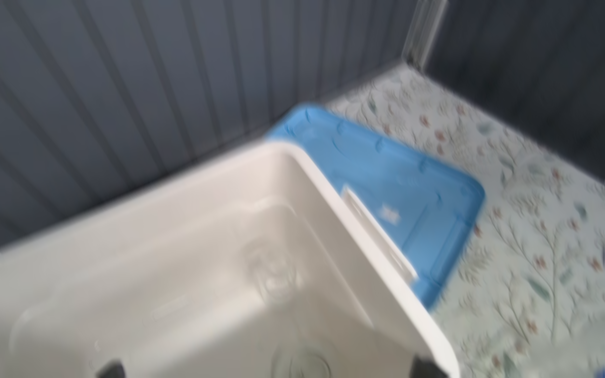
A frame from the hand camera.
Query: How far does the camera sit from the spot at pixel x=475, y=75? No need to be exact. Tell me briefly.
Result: The spot at pixel x=475, y=75 sits about 644 mm away.
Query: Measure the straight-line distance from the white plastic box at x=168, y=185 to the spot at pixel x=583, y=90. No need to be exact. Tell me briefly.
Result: 635 mm
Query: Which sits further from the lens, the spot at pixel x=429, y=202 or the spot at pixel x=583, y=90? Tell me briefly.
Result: My answer is the spot at pixel x=583, y=90.
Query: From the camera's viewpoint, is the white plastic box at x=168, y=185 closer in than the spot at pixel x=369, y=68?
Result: Yep.
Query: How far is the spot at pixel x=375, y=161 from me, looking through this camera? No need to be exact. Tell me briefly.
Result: The spot at pixel x=375, y=161 sits about 500 mm away.
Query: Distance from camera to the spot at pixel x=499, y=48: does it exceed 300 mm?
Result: Yep.
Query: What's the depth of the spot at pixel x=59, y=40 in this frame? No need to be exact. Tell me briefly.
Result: Roughly 304 mm from the viewpoint.
